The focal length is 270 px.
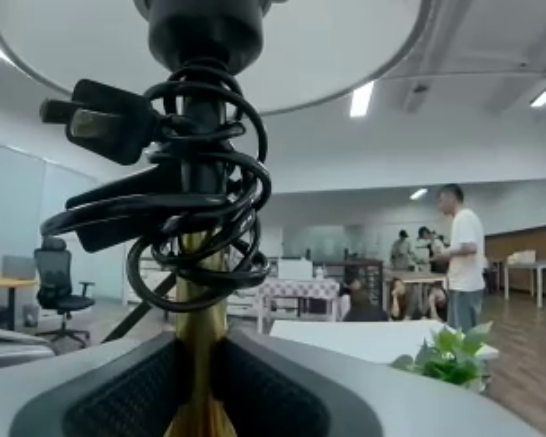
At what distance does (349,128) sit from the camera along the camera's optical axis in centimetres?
443.6

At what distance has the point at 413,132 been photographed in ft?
13.980

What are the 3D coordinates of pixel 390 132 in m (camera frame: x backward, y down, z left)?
(-4.329, -1.375, -1.977)

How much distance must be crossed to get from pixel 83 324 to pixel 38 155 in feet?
8.241

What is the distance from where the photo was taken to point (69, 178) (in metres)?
3.415

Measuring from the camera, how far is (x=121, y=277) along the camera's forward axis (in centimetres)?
451.2

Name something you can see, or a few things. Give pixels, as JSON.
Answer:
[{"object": "black cord coiled", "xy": [176, 186]}, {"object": "green plant", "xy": [457, 355]}]

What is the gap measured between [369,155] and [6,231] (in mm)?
5427

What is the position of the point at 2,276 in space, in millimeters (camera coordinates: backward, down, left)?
(-1940, 682, 2737)

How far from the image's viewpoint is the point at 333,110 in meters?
4.460

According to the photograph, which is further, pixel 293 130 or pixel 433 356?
pixel 293 130

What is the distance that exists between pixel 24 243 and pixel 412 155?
5.920 meters

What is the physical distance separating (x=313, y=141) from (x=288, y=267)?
2.167m

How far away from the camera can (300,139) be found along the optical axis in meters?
4.569

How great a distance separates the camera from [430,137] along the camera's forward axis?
165.83 inches

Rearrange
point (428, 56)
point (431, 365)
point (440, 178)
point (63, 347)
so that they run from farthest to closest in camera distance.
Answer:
1. point (440, 178)
2. point (428, 56)
3. point (63, 347)
4. point (431, 365)

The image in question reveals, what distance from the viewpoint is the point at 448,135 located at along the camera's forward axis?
415.7 cm

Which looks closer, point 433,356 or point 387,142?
point 433,356
